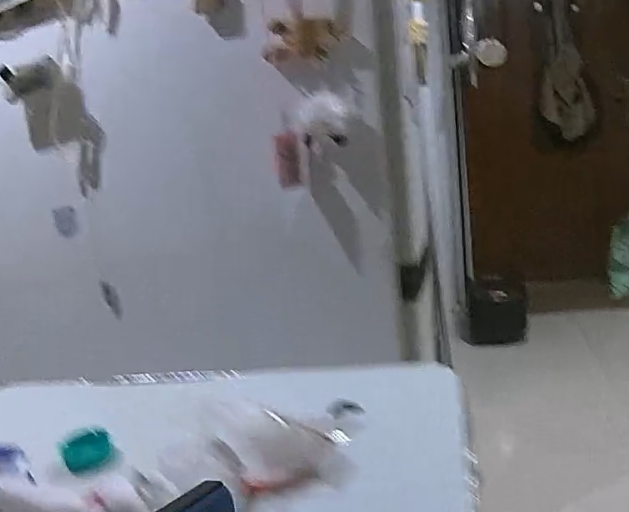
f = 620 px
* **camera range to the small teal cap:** 51.1 centimeters
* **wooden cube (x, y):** Wooden cube not visible
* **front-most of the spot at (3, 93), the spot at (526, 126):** The spot at (3, 93)
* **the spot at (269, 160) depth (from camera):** 112.4 centimeters
